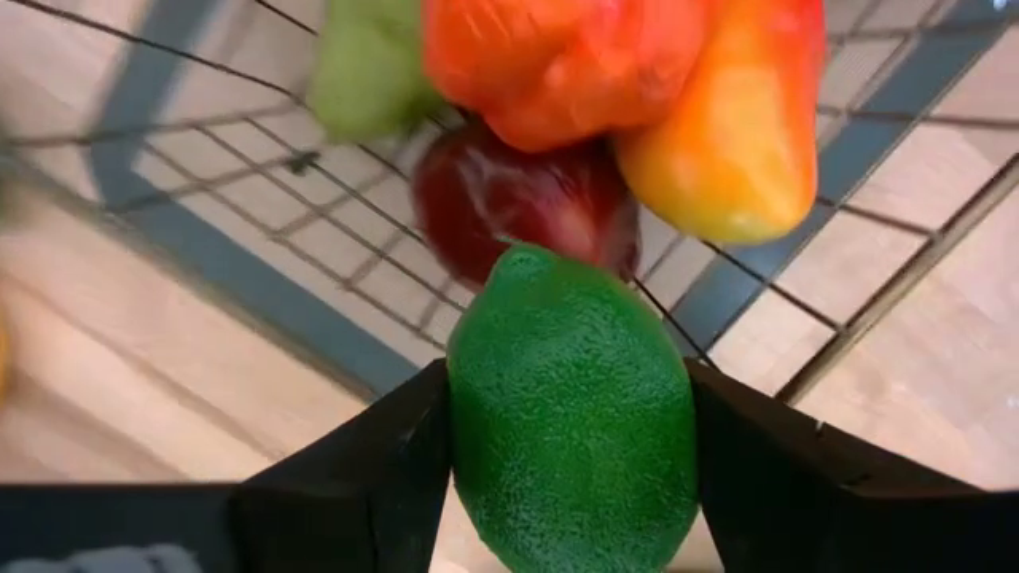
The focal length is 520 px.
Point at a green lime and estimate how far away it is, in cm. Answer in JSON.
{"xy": [575, 416], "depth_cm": 8.3}
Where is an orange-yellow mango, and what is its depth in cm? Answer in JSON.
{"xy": [741, 118], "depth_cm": 13.4}
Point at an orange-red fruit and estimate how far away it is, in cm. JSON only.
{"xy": [556, 58], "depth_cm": 10.7}
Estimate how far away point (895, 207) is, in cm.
23.0
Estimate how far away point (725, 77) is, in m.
0.14
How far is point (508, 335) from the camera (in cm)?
8.9
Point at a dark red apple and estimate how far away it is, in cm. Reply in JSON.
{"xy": [518, 201], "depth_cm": 15.8}
